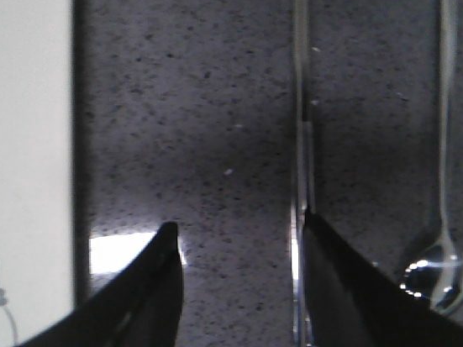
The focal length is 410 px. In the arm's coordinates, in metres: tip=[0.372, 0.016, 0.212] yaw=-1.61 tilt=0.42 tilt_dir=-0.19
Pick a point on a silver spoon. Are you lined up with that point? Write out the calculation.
Silver spoon: pixel (435, 279)
Spot straight below the gripper: (230, 208)
Error right in the picture ≈ 0.107 m
Error up in the picture ≈ -0.040 m
Picture right, in the arm's axes = (cos(yaw), sin(yaw)) = (cos(-1.61), sin(-1.61)) = (-0.039, -0.999)
Picture up, in the arm's axes = (-sin(yaw), cos(yaw)) = (0.999, -0.039)
Move = error right × picture right + error up × picture up = 0.107 × (-0.039, -0.999) + (-0.040) × (0.999, -0.039) = (-0.044, -0.105) m
Target = tip + move = (0.372, 0.016) + (-0.044, -0.105) = (0.328, -0.089) m
Length of the move = √((-0.044)² + (-0.105)²) = 0.114 m
Lined up (within 0.02 m)? 0.114 ≥ 0.02, so no
